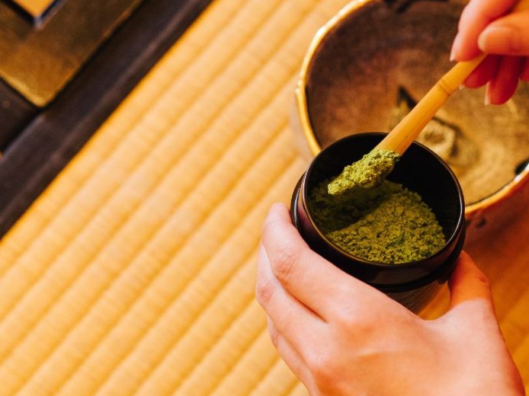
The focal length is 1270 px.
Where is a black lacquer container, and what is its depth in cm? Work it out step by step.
Location: (411, 177)
Edges: (317, 156), (451, 269)
Size in pixels = sqrt((451 - 317)^2 + (269 - 156)^2) = 175 px
True size: about 7.1 cm
Depth = focal length * true size / size in pixels = 1270 * 7.1 / 175 = 51.5 cm
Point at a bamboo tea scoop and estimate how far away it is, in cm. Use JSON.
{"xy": [450, 80], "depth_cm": 51.4}
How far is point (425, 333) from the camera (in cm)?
48.8
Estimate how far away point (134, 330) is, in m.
0.60
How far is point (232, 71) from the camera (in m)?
0.63
